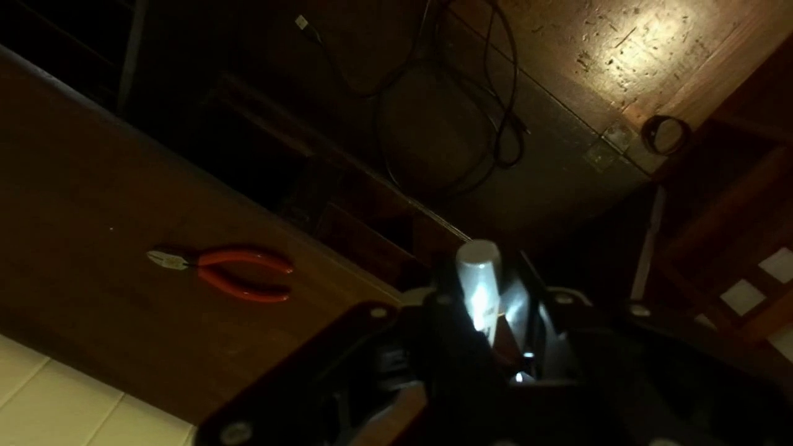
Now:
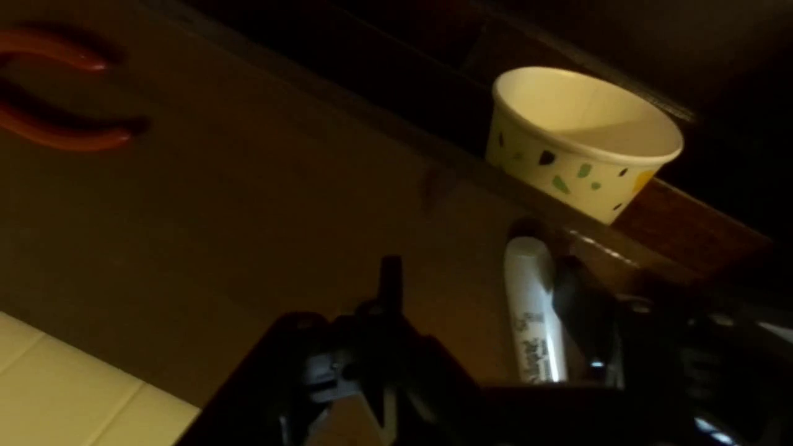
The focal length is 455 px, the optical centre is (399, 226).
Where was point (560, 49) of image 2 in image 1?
[451, 231]
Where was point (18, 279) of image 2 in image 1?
[129, 369]
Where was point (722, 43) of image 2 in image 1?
[528, 238]
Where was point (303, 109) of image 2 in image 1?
[375, 297]
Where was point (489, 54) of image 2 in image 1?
[416, 232]
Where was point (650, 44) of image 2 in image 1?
[495, 234]
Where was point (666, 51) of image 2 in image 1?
[503, 238]
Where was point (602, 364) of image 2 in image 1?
on the gripper
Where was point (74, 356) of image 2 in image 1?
[149, 422]
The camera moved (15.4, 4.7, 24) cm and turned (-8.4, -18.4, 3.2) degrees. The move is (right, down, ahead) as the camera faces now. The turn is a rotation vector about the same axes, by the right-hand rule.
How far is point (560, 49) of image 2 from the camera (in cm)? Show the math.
Match in image 1: (451, 231)
Lens distortion: small
With the camera's turn undone = (451, 231) rotated by (8.4, 18.4, -3.2) degrees = (610, 153)
Disparity in y = 153 - 49 = 104 px
Pixels from centre = 153 - 226 = -73 px
Depth = (focal length * move down - pixels from centre * move ahead) / disparity = (455 * 4.7 - (-73) * 24) / 104 = (2138.5 - (-1752)) / 104 = 3890.5 / 104 = 37.4 cm
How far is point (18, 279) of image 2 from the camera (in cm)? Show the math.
Match in image 1: (129, 369)
Lens distortion: small
With the camera's turn undone = (129, 369) rotated by (8.4, 18.4, -3.2) degrees = (311, 295)
Disparity in x = 311 - 18 = 293 px
Pixels from centre = 311 - 399 = -88 px
Depth = (focal length * move right - pixels from centre * move ahead) / disparity = (455 * 15.4 - (-88) * 24) / 293 = (7007 - (-2112)) / 293 = 9119 / 293 = 31.1 cm
